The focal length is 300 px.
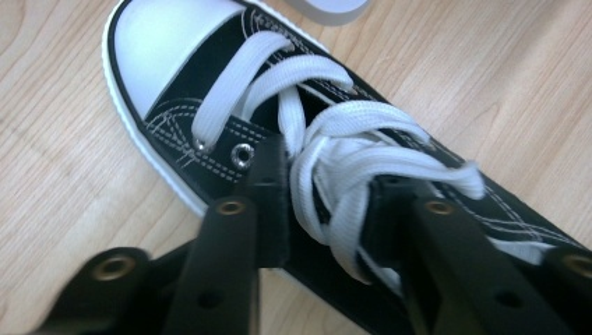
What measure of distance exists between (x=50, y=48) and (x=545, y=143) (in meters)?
0.26

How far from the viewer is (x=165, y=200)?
0.488 ft

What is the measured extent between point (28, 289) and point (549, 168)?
10.69 inches

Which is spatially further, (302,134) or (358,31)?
(358,31)

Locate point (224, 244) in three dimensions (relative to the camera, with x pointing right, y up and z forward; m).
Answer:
(-0.015, -0.017, 0.065)

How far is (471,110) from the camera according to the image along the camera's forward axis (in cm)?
16.3

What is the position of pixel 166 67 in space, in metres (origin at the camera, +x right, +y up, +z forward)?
(-0.052, 0.040, 0.122)

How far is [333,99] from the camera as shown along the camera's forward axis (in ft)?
0.40

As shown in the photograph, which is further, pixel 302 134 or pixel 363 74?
pixel 363 74

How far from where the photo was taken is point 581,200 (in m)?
0.16

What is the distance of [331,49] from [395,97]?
42 millimetres

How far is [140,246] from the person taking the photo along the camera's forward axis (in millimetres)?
146

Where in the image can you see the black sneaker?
(293,161)

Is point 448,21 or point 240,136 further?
point 448,21

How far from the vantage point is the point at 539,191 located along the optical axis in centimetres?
16.2

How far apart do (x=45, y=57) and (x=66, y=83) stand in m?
0.02

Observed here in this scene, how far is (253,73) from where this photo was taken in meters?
0.12

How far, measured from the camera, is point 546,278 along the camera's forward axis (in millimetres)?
62
